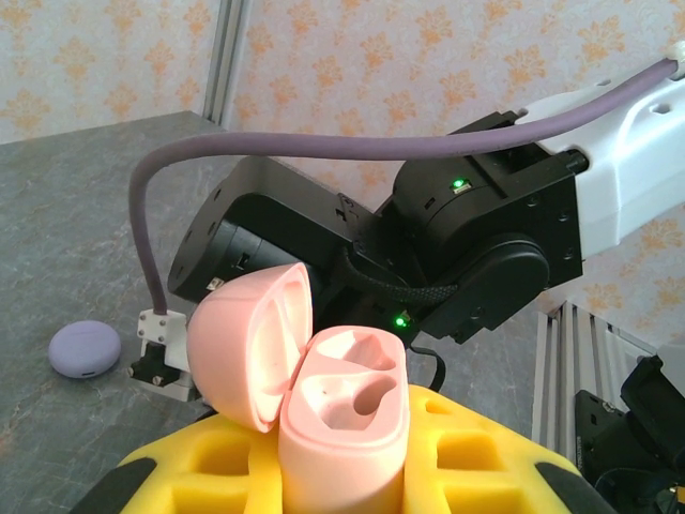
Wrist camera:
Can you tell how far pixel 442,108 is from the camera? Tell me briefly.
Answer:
Roughly 65.7 cm from the viewpoint.
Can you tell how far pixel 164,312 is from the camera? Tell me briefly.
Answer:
Roughly 23.2 cm from the viewpoint.
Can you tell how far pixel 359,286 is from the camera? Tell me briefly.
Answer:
Roughly 17.6 cm from the viewpoint.
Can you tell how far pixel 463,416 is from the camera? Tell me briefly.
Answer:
Roughly 7.5 cm from the viewpoint.
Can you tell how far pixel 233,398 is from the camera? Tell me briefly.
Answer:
Roughly 6.1 cm from the viewpoint.
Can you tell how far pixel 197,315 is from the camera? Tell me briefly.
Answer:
Roughly 6.8 cm from the viewpoint.
